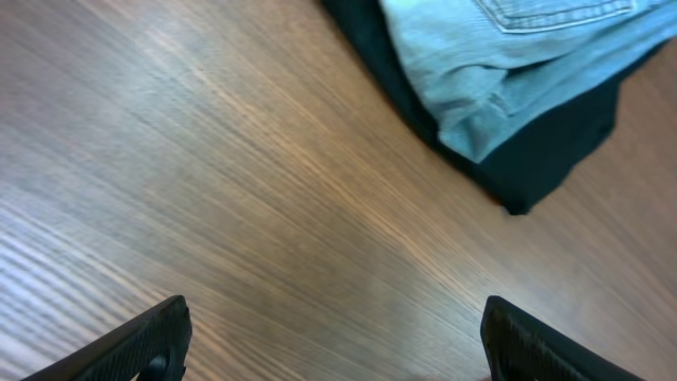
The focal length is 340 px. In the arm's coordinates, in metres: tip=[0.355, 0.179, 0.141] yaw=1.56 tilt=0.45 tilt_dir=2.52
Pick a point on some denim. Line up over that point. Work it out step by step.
Denim: at (501, 57)
Going straight down, the gripper lands at: (278, 219)
Gap right in the picture ≈ 0.129 m
Gap up in the picture ≈ 0.106 m
Picture right, in the arm's axes = (cos(yaw), sin(yaw)) = (cos(1.56), sin(1.56)) = (0.011, 1.000)
Picture up, in the arm's axes = (-sin(yaw), cos(yaw)) = (-1.000, 0.011)
Move = gap right × picture right + gap up × picture up = 0.129 × (0.011, 1.000) + 0.106 × (-1.000, 0.011) = (-0.105, 0.130) m
Target = tip + move = (0.355, 0.179) + (-0.105, 0.130) = (0.250, 0.309) m
Length of the move = √((-0.105)² + 0.130²) = 0.167 m
Lined up before the move (within 0.02 m)? 0.167 ≥ 0.02, so no
